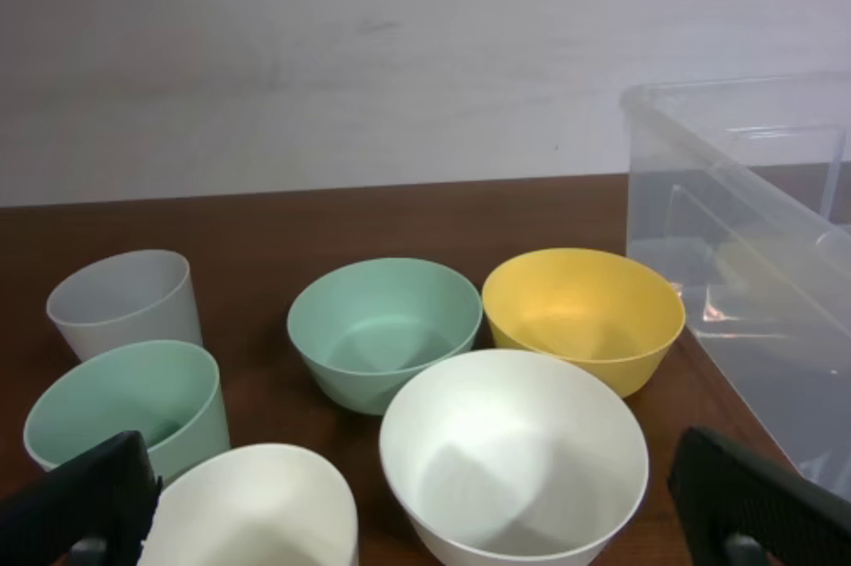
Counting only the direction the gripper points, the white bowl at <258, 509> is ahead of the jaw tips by 96 millimetres.
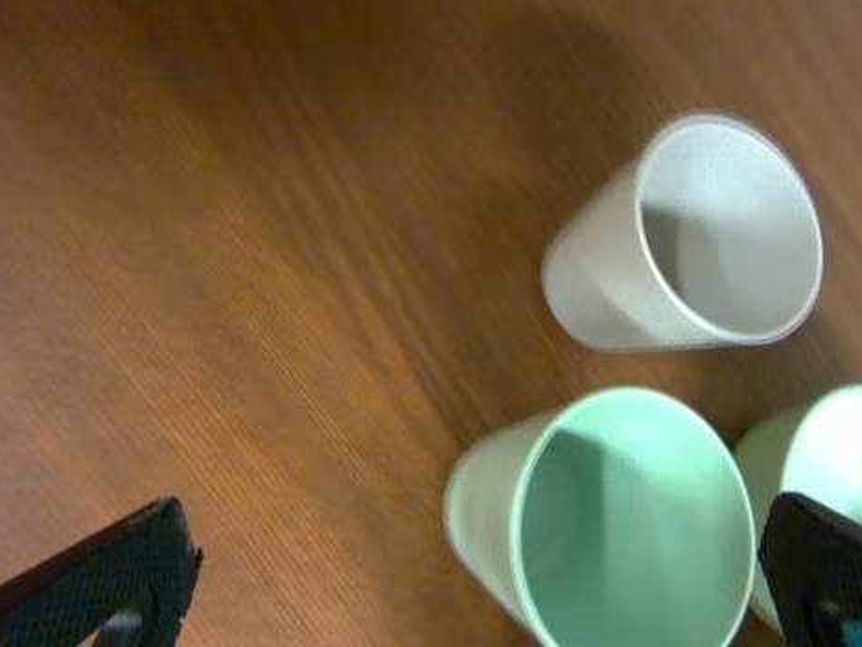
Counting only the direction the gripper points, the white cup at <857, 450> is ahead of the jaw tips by 164 millimetres.
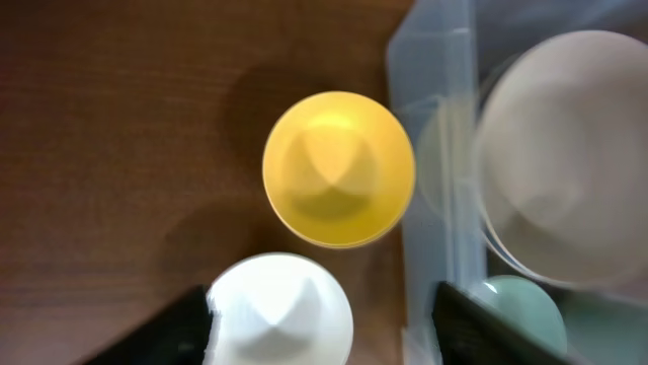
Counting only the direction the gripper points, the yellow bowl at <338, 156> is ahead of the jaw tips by 210 millimetres.
